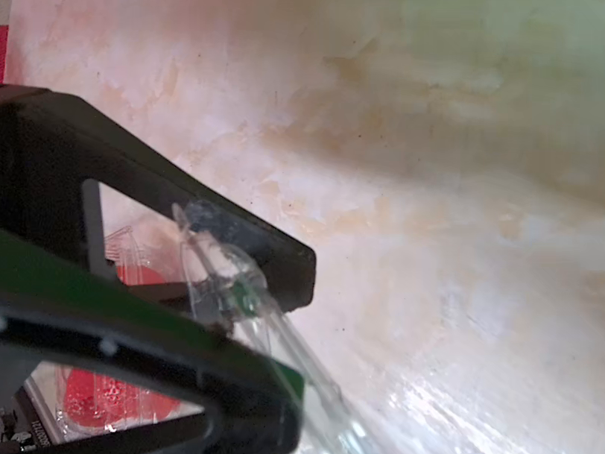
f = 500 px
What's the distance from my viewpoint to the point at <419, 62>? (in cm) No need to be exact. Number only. 16
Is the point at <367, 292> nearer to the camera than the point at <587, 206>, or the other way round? point at <587, 206>
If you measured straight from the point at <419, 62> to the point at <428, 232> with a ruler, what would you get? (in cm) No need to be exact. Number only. 5
